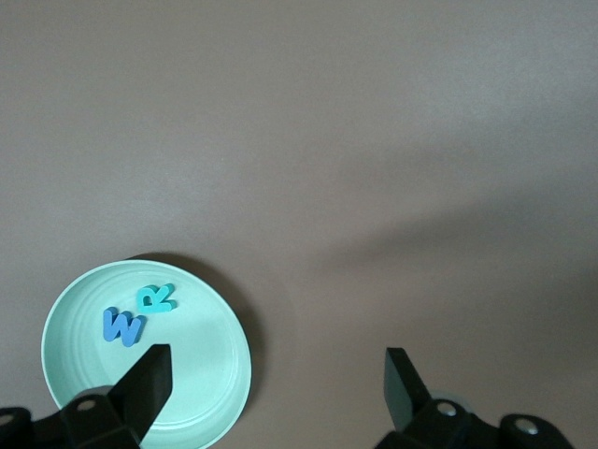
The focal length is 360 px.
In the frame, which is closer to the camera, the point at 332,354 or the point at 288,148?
the point at 288,148

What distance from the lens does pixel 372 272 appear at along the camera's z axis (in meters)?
0.336

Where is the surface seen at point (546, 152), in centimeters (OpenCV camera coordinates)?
(21.3, -6.7, 31.3)

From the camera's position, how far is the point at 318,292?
34.2 cm

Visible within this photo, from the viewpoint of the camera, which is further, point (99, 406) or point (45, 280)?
point (45, 280)

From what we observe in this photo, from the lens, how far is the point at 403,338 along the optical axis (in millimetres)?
344

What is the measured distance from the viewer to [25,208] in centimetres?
34.7

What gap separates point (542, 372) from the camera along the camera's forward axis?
13.46 inches

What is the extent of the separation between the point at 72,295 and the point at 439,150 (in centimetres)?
36.0

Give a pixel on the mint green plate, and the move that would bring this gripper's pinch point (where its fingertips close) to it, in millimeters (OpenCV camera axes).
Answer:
(201, 369), offset (-89, 77, 192)

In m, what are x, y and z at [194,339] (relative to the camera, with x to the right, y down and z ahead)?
(-0.105, 0.108, 0.353)

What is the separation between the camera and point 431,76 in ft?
1.014

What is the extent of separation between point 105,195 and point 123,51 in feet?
0.428

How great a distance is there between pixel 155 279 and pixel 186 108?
16.0cm

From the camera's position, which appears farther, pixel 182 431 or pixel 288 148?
pixel 182 431

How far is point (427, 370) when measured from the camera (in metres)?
0.347

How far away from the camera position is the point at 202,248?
34.3 centimetres

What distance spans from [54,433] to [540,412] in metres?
0.408
